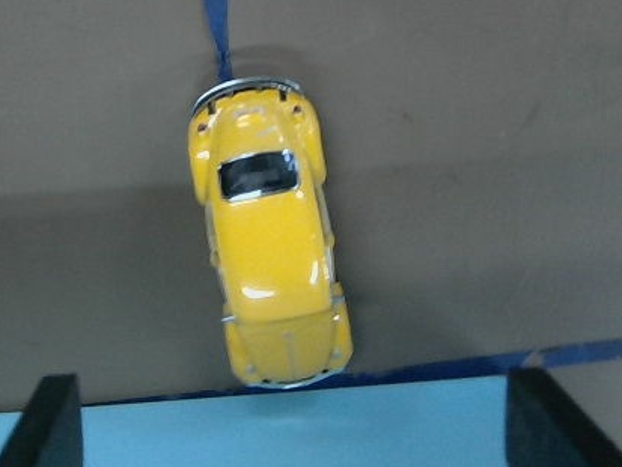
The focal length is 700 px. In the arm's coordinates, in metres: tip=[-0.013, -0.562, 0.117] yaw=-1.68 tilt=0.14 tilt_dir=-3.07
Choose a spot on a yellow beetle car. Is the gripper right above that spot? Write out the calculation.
Yellow beetle car: pixel (258, 169)
Spot straight below the gripper: (264, 246)
Error right in the picture ~ -0.002 m
Error up in the picture ~ 0.026 m
Picture right, in the arm's axes = (cos(yaw), sin(yaw)) = (cos(-1.68), sin(-1.68)) = (-0.109, -0.994)
Picture up, in the arm's axes = (-sin(yaw), cos(yaw)) = (0.994, -0.109)
Move = error right * picture right + error up * picture up = -0.002 * (-0.109, -0.994) + 0.026 * (0.994, -0.109) = (0.026, -0.001) m
New position = tip + move = (-0.013, -0.562) + (0.026, -0.001) = (0.013, -0.563) m
Length of the move = sqrt(0.026**2 + (-0.001)**2) = 0.026 m
Lined up (within 0.02 m)? 0.026 >= 0.02, so no
